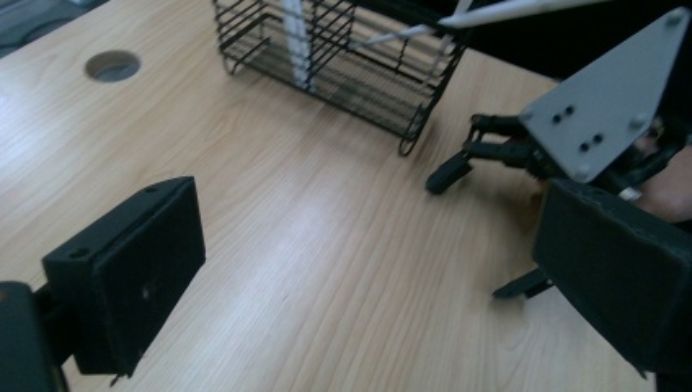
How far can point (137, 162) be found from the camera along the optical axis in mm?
286

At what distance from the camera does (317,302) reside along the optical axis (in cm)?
24.2

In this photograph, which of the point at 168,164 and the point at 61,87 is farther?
the point at 61,87

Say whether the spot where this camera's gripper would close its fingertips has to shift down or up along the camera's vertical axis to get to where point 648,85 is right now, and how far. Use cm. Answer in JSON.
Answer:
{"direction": "up", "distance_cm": 5.7}

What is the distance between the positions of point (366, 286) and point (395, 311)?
0.03 meters

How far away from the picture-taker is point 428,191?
305mm

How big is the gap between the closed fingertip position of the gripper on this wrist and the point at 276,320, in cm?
15.5

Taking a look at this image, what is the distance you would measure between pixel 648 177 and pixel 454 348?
0.524 ft

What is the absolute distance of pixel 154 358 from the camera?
21.1 centimetres

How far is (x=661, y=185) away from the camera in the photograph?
222mm

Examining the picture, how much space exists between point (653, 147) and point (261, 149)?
0.28m

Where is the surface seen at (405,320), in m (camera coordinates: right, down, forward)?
(0.041, 0.086, 0.243)

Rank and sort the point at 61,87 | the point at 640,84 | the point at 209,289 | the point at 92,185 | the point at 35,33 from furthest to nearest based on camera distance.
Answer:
1. the point at 35,33
2. the point at 61,87
3. the point at 92,185
4. the point at 209,289
5. the point at 640,84

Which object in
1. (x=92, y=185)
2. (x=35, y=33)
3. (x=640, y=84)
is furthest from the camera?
(x=35, y=33)

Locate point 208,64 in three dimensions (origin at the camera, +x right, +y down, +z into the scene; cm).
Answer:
(-14.2, -13.5, 36.3)

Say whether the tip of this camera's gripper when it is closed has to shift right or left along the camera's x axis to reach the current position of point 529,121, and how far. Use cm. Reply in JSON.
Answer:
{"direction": "right", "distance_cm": 10.1}

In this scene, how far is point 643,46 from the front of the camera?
17.7cm

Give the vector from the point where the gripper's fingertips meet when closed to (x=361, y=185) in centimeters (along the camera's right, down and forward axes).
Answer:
(0.3, -1.1, 19.1)

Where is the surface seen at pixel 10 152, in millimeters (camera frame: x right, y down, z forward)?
(-264, -34, 277)

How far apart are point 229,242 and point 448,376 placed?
0.17 m

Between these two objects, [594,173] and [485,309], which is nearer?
[594,173]

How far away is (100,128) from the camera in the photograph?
11.85 inches

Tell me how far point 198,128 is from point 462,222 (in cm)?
24.3

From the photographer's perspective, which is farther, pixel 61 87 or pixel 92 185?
pixel 61 87

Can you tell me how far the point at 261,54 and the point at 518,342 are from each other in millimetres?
352

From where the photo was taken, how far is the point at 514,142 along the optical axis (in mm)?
265

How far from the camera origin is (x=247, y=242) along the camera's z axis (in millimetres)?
260
